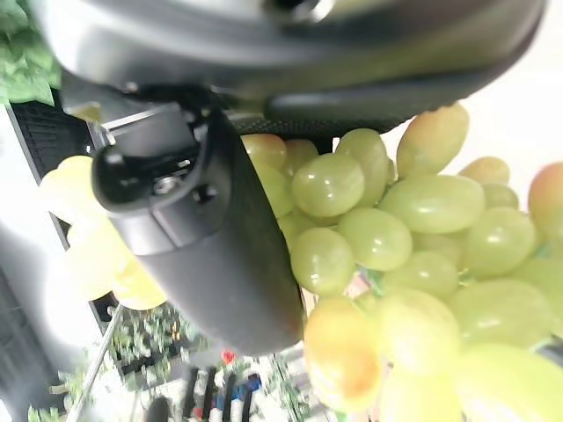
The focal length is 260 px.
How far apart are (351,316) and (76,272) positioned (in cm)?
9.2

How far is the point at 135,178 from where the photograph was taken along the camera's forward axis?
0.055m

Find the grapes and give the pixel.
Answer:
(388, 237)

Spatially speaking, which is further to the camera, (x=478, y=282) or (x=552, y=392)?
(x=478, y=282)

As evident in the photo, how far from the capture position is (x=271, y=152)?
3.72 inches

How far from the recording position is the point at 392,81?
0.056m

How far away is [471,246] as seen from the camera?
9.5 centimetres

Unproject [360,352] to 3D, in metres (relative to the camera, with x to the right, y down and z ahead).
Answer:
(0.024, 0.041, 0.081)

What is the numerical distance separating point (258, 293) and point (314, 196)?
0.036 m

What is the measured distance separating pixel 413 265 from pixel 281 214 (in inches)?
1.98

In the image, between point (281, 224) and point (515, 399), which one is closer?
point (515, 399)

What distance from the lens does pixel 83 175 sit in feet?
0.308

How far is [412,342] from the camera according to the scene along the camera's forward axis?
7.5cm

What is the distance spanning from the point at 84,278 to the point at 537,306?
0.477ft

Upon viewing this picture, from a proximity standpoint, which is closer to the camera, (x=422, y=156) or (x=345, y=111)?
(x=345, y=111)

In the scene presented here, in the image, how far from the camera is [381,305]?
0.085 m

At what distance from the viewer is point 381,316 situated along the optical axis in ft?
0.269

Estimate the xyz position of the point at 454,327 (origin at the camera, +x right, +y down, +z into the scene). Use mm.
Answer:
(53, 33, 80)
